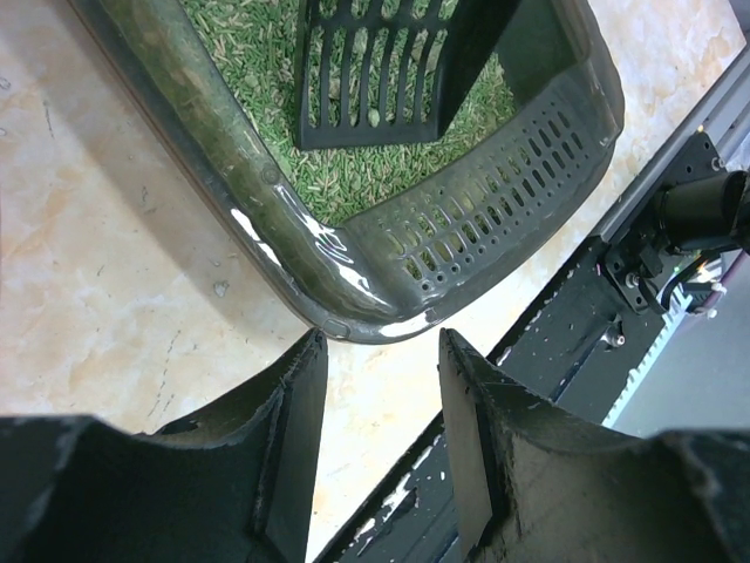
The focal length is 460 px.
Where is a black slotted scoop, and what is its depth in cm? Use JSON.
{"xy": [387, 70], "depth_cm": 25.6}
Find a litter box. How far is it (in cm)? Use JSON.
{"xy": [376, 278], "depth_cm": 21.9}
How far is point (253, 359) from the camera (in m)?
0.272
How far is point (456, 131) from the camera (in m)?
0.296
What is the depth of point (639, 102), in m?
0.422
